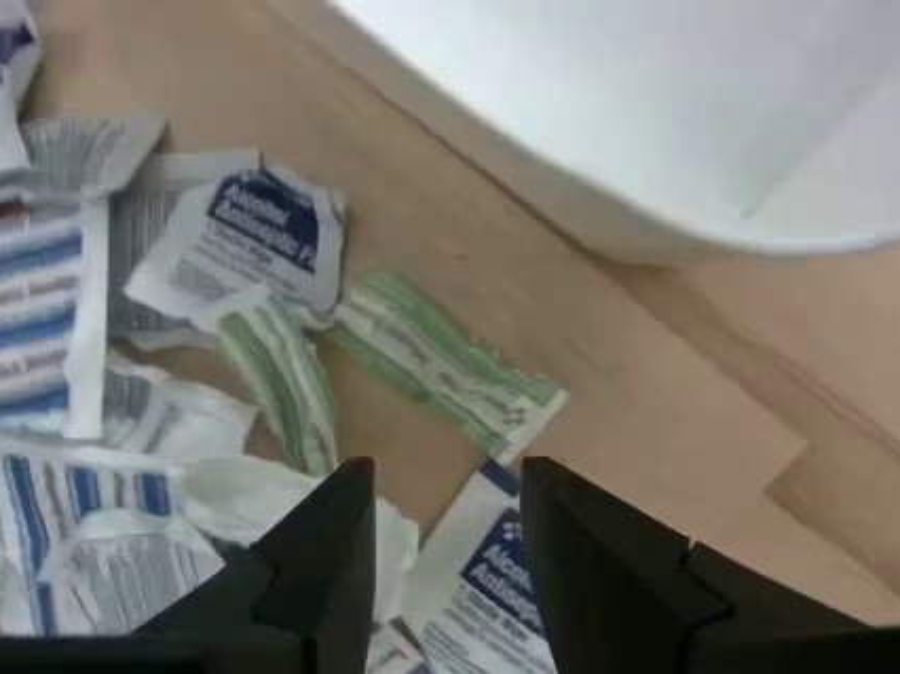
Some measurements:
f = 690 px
(1) To pass between the green-printed packet at (398, 334) and the blue-striped packet at (60, 478) without going around either, which side of the green-printed packet at (398, 334) should the fingers skim past, right or left?
Solution: left
(2) Is a rightward move in the image the correct choice for getting from the green-printed packet at (398, 334) to the blue-striped packet at (60, 478)?
Solution: no
